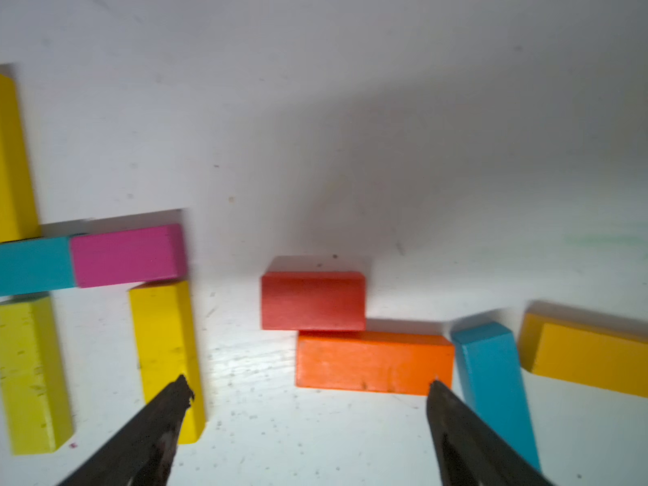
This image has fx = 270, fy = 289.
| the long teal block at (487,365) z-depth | 165 mm |
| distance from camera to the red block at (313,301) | 156 mm |
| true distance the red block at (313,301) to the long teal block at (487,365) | 105 mm |
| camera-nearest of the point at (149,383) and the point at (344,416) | the point at (149,383) |
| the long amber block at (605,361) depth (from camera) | 167 mm |
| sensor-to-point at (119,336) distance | 165 mm |
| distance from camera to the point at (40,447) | 154 mm |
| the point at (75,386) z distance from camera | 167 mm |
